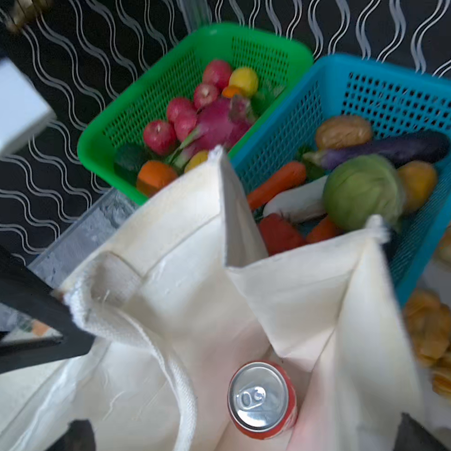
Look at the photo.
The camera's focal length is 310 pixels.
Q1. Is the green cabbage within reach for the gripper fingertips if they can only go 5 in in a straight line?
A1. No.

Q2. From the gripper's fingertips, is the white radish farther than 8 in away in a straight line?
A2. Yes.

